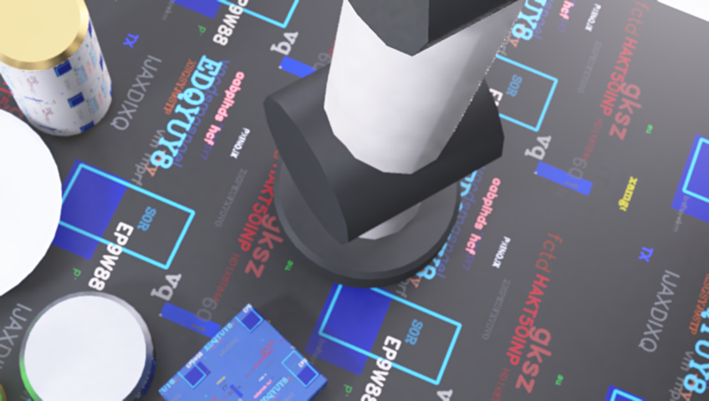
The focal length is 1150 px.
Q: Estimate how far the surface at <24, 0> lies from the surface at <1, 256> in the physical scene. Measure in centimetres.
A: 18.1
Q: The can seen at <88, 351> — depth (centimetres)?
A: 74.2
Q: depth from camera for the box seen at <247, 367>
Measure in centimetres.
A: 75.3
Q: Guess how far the surface at <425, 88> is from the lens. Measure in centimetres.
A: 51.6
Q: What's the depth of the surface at <24, 0> in this frame (centimetres)?
A: 71.9
Q: distance camera the surface at <15, 236>
Measure in centimetres.
A: 79.2
